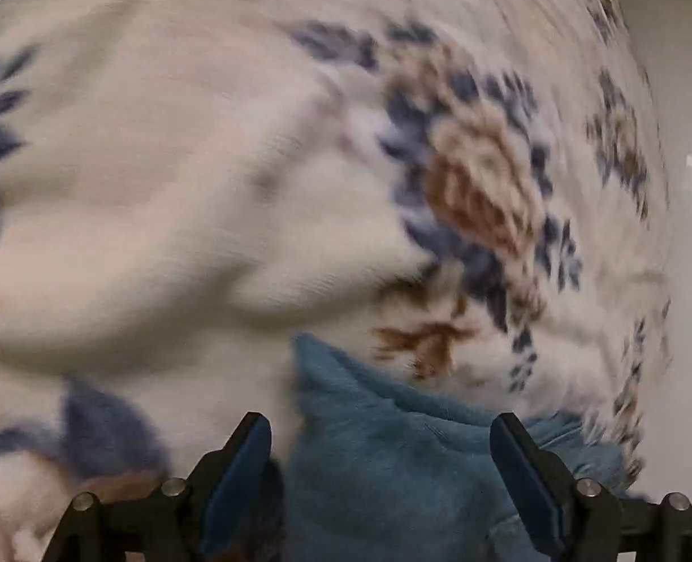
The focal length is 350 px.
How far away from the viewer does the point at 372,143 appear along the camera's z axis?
14.8cm

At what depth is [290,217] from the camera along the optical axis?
0.428 feet

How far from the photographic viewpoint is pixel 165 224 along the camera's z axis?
0.357 feet

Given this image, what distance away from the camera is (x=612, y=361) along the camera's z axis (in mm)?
275

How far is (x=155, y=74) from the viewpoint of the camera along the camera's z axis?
0.10m

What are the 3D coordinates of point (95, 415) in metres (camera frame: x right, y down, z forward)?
(-0.094, 0.045, 0.096)

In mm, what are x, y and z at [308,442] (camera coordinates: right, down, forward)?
(-16, 66, 133)

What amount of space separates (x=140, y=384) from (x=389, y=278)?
4.29 inches

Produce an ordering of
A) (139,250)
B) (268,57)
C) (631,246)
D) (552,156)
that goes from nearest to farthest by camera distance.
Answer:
1. (139,250)
2. (268,57)
3. (552,156)
4. (631,246)

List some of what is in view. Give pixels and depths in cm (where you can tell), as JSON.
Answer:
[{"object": "pants", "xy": [393, 502]}, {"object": "cream blanket", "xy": [178, 191], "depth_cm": 11.1}]

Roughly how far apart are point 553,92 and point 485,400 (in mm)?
255

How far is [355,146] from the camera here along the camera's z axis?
144 millimetres

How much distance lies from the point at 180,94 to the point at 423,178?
0.12 metres

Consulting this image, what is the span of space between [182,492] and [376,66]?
0.19m

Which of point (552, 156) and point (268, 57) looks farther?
point (552, 156)

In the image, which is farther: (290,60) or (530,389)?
(530,389)

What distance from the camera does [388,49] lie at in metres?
0.15

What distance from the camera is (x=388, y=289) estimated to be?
0.485ft
